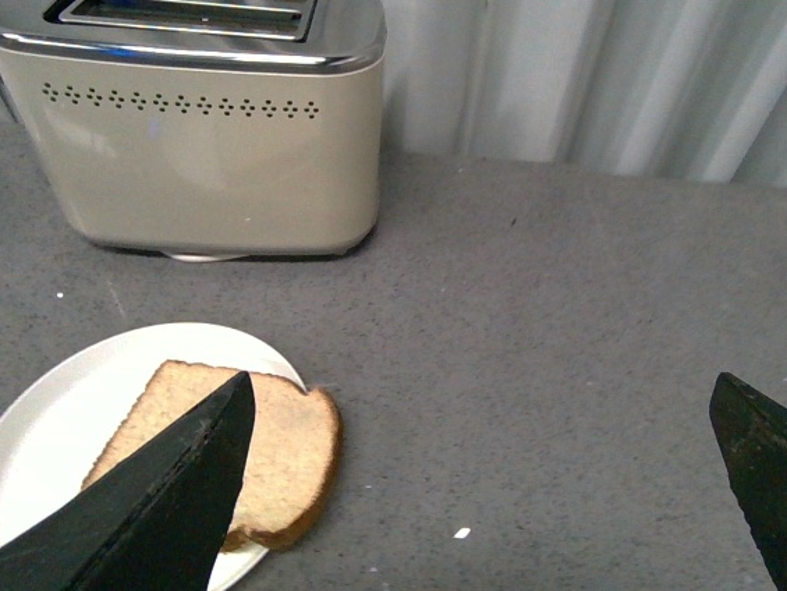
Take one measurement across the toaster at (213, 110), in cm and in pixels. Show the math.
Real size ~ 24.1 cm
Edge pixels: (9, 101), (380, 118)
Size in pixels = sqrt((380 - 9)**2 + (118 - 101)**2) = 371 px
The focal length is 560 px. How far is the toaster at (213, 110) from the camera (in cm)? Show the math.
Depth = focal length * real size / size in pixels = 560 * 24.1 / 371 = 36.4 cm
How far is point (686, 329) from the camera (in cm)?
45.7
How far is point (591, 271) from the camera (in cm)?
49.8
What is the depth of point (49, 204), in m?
0.485
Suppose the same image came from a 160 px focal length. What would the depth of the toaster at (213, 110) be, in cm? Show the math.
Depth = focal length * real size / size in pixels = 160 * 24.1 / 371 = 10.4 cm
